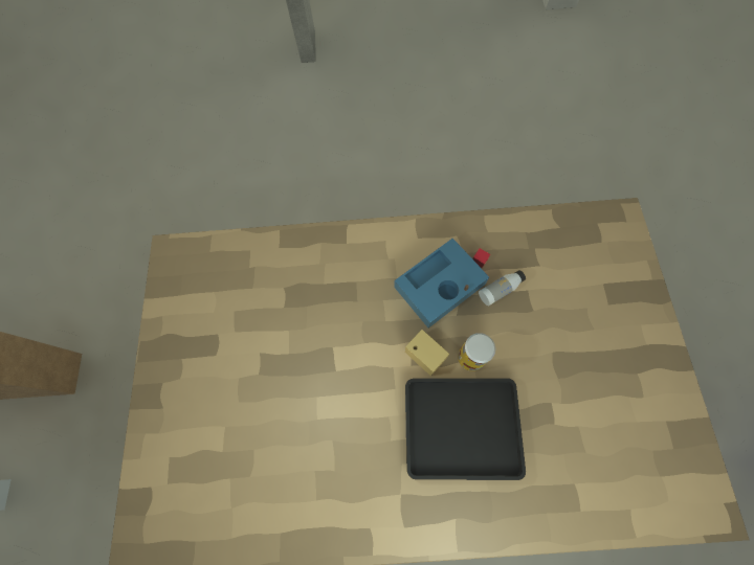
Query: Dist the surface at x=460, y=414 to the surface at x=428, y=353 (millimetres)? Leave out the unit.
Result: 162
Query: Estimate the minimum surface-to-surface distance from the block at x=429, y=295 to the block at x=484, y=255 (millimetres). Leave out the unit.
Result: 14
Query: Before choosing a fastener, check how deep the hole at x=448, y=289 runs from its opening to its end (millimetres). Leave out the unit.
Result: 32
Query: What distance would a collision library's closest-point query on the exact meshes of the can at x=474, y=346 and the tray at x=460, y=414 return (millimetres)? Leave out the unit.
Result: 20
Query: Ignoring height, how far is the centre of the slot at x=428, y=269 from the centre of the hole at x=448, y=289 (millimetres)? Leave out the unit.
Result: 72
